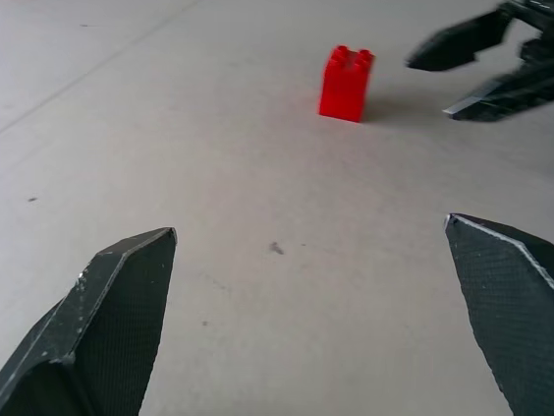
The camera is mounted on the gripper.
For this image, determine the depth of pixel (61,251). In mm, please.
199 mm
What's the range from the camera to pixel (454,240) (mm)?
98 mm
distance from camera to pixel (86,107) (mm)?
294 mm
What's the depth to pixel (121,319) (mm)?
69 mm
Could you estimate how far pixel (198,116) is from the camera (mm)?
285 mm
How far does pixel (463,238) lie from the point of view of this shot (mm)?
94 mm
